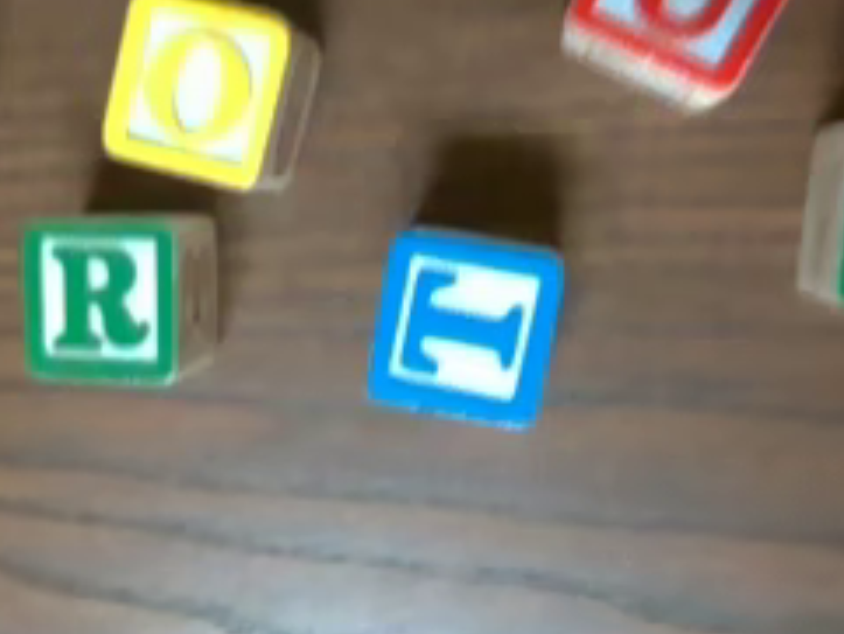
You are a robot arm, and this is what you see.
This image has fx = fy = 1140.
[request] To decrease the gap between the yellow-faced cube at <215, 61> and the blue cube at <474, 288> by moving only the yellow-faced cube at <215, 61>, do I sweep it left or right in the image?
[reply] Right.
[request] If the blue cube at <474, 288> drifted to the right in the image and the yellow-faced cube at <215, 61> didn't move, would the two get closer horizontally?
[reply] No.
[request] If this picture were rotated 90 degrees clockwise, which of the blue cube at <474, 288> or the yellow-faced cube at <215, 61> would be further left?
[reply] The blue cube.
